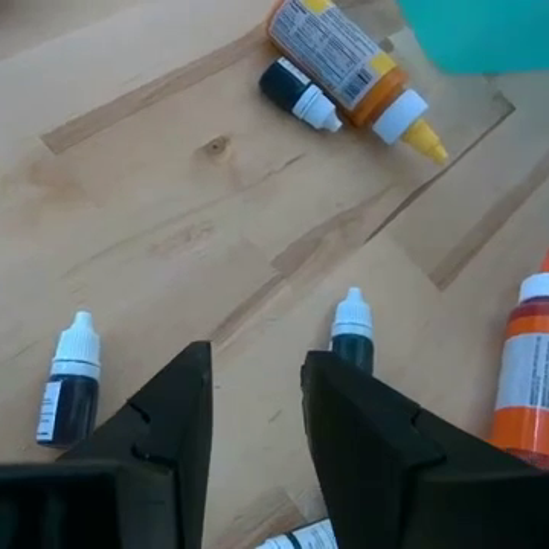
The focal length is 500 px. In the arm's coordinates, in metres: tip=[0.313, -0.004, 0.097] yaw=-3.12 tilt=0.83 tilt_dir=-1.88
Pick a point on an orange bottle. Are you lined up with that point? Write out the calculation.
Orange bottle: pixel (540, 426)
Spot straight below the gripper: (163, 423)
Offset right in the image ≈ 0.150 m
Offset up in the image ≈ 0.000 m
Image right, in the arm's axes = (cos(yaw), sin(yaw)) = (cos(-3.12), sin(-3.12)) = (-1.000, -0.022)
Image up, in the arm's axes = (-sin(yaw), cos(yaw)) = (0.022, -1.000)
Move = offset right * image right + offset up * image up = 0.150 * (-1.000, -0.022) + 0.000 * (0.022, -1.000) = (-0.150, -0.003) m
Goal = tip + move = (0.313, -0.004) + (-0.150, -0.003) = (0.163, -0.007) m
Length of the move = sqrt((-0.150)^2 + (-0.003)^2) = 0.150 m
Lined up (within 0.02 m)? 0.150 >= 0.02, so no
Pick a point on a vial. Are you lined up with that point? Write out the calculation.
Vial: pixel (69, 404)
Spot straight below the gripper: (163, 423)
Offset right in the image ≈ -0.036 m
Offset up in the image ≈ 0.003 m
Image right, in the arm's axes = (cos(yaw), sin(yaw)) = (cos(-3.12), sin(-3.12)) = (-1.000, -0.022)
Image up, in the arm's axes = (-sin(yaw), cos(yaw)) = (0.022, -1.000)
Move = offset right * image right + offset up * image up = -0.036 * (-1.000, -0.022) + 0.003 * (0.022, -1.000) = (0.036, -0.002) m
Goal = tip + move = (0.313, -0.004) + (0.036, -0.002) = (0.349, -0.006) m
Length of the move = sqrt(0.036^2 + (-0.002)^2) = 0.036 m
Lined up (within 0.02 m)? 0.036 >= 0.02, so no
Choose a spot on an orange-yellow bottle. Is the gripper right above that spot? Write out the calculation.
Orange-yellow bottle: pixel (313, 32)
Spot straight below the gripper: (163, 423)
Offset right in the image ≈ 0.061 m
Offset up in the image ≈ 0.193 m
Image right, in the arm's axes = (cos(yaw), sin(yaw)) = (cos(-3.12), sin(-3.12)) = (-1.000, -0.022)
Image up, in the arm's axes = (-sin(yaw), cos(yaw)) = (0.022, -1.000)
Move = offset right * image right + offset up * image up = 0.061 * (-1.000, -0.022) + 0.193 * (0.022, -1.000) = (-0.057, -0.194) m
Goal = tip + move = (0.313, -0.004) + (-0.057, -0.194) = (0.256, -0.198) m
Length of the move = sqrt((-0.057)^2 + (-0.194)^2) = 0.202 m
Lined up (within 0.02 m)? 0.202 >= 0.02, so no
